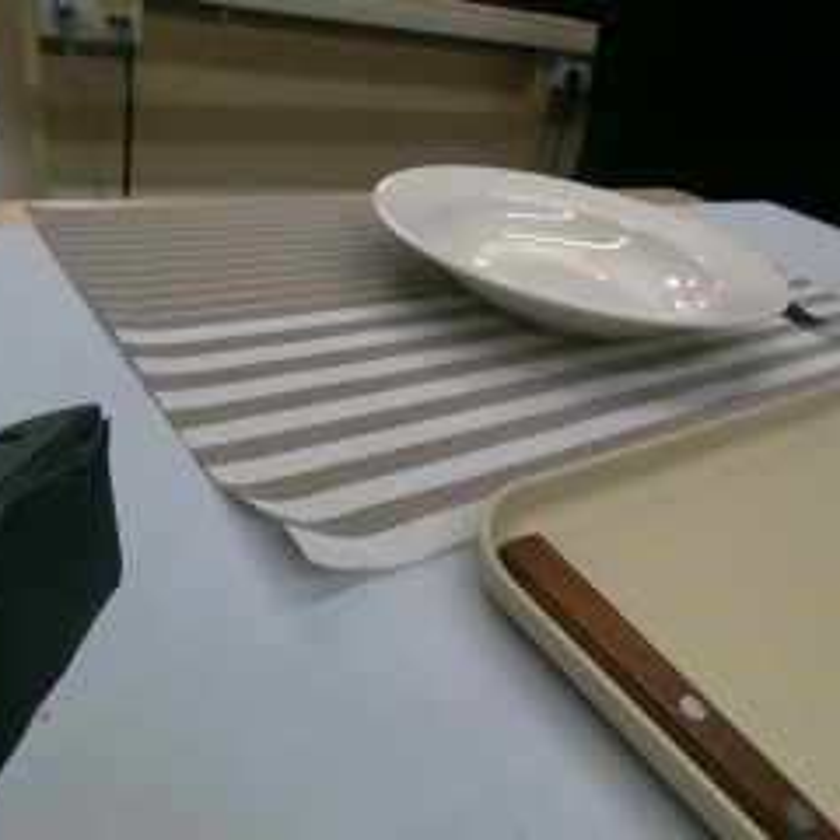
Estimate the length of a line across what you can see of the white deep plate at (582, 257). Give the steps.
Real size: about 19.4 cm
Edge pixels: (375, 208), (782, 310)
Size in pixels = sqrt((782 - 375)^2 + (310 - 208)^2) = 420 px
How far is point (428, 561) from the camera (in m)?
0.21
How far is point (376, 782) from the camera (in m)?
0.15
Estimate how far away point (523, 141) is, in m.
2.03
